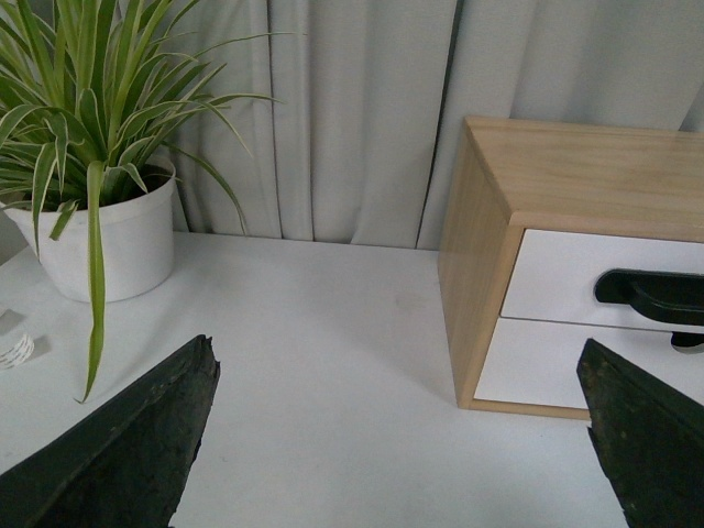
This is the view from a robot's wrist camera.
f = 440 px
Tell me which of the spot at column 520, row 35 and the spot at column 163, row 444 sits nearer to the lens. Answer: spot at column 163, row 444
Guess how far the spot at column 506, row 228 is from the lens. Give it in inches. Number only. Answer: 12.4
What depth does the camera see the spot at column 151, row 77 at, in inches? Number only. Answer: 19.3
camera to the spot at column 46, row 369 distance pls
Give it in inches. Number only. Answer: 17.6
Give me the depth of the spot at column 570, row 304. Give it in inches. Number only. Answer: 13.4
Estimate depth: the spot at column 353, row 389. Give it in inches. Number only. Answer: 17.6
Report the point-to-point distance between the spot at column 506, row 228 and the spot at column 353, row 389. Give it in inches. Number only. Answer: 9.0
